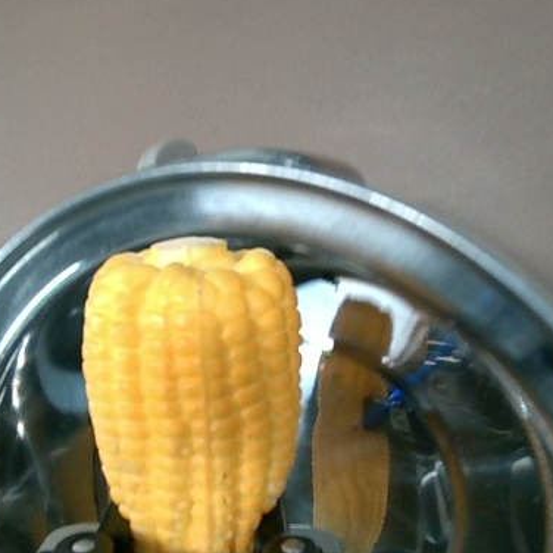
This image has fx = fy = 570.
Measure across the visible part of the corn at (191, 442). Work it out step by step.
True span: about 4.2 cm
Edges: (97, 442), (294, 442)
Apparent span = 294 - 97 = 197 px
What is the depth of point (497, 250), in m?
0.245
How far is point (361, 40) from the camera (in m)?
0.268
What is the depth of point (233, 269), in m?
0.116
